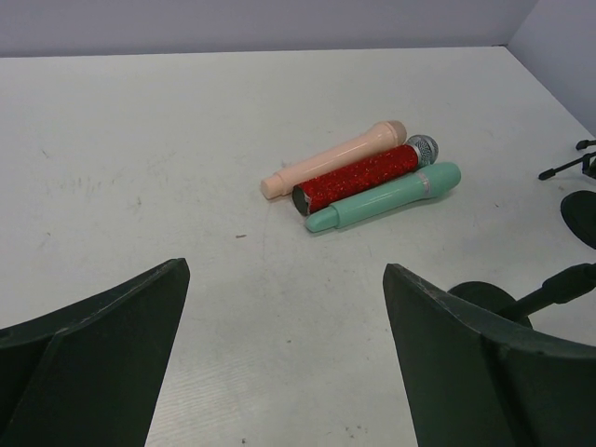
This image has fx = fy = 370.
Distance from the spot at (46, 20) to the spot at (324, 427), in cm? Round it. Roughly 62 cm.
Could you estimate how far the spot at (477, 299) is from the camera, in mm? Roughly 432 mm.
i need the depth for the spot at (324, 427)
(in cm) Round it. Roughly 34 cm.
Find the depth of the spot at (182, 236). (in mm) Roughly 413 mm.
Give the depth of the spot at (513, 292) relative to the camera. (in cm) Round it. Roughly 46 cm.
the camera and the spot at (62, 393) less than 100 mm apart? Yep.
